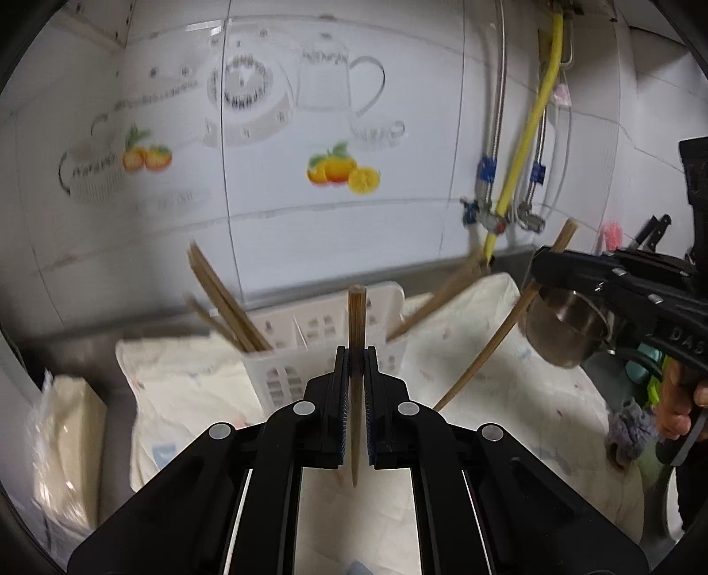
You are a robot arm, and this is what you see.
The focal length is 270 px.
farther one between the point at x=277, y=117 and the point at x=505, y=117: point at x=505, y=117
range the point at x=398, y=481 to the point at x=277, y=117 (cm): 43.7
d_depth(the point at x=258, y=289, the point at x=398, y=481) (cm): 11.0
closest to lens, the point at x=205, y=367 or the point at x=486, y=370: point at x=205, y=367
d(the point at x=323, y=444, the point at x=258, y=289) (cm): 32.4
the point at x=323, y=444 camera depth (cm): 6.8
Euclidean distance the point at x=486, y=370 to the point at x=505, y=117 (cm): 44.2
